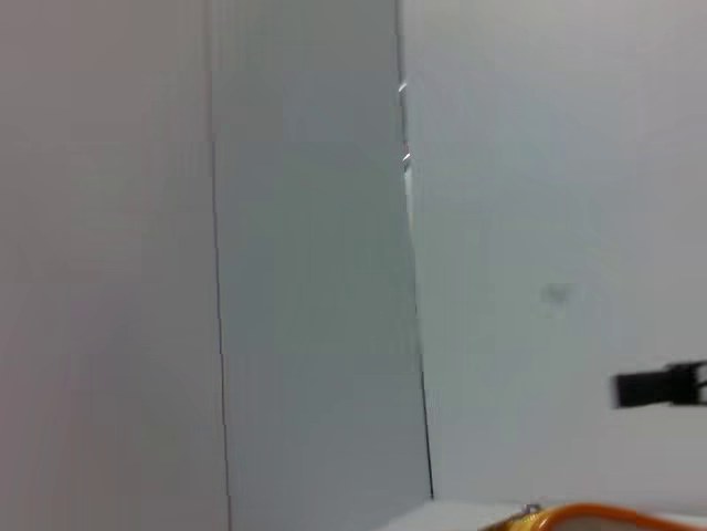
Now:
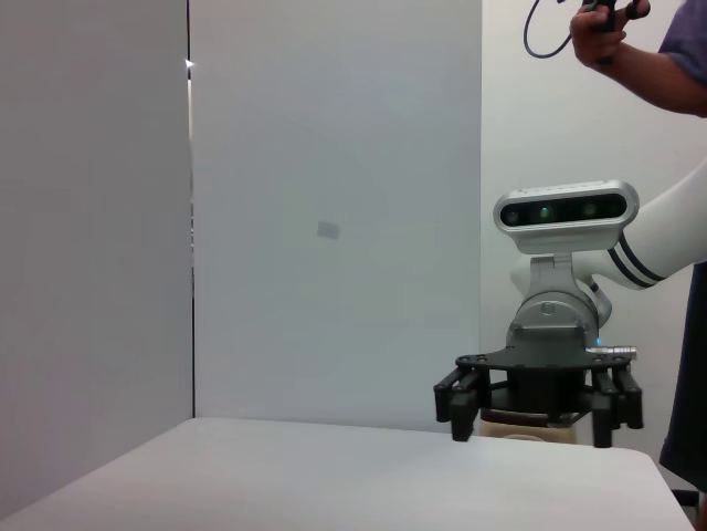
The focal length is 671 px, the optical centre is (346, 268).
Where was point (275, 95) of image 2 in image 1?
[489, 167]
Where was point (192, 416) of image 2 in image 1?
[430, 496]
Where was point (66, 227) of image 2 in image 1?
[305, 308]
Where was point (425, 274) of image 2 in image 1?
[676, 336]
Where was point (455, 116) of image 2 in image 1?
[691, 160]
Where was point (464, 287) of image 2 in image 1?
out of view
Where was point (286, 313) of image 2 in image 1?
[519, 386]
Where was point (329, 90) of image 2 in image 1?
[545, 153]
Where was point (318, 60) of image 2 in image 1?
[530, 126]
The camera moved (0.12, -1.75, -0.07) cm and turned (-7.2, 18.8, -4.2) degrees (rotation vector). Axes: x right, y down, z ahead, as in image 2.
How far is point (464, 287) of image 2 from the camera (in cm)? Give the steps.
Match in image 1: out of view, so can't triangulate
Depth by eye ≈ 89.1 cm
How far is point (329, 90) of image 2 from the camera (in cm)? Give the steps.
Match in image 1: (545, 153)
Lens distortion: small
Corrected for the turn = (545, 153) rotated by (7.2, -18.8, 4.2) degrees = (332, 77)
Shift in y = 77 − 90 = -13 px
Pixels from centre = 77 − 268 = -191 px
Depth = (focal length × move down − pixels from centre × move ahead) / shift = (671 × (-1.75) − (-191) × (-0.07)) / (-13) = (-1174.25 − 13.37) / (-13) = -1187.62 / (-13) = 91.4 cm
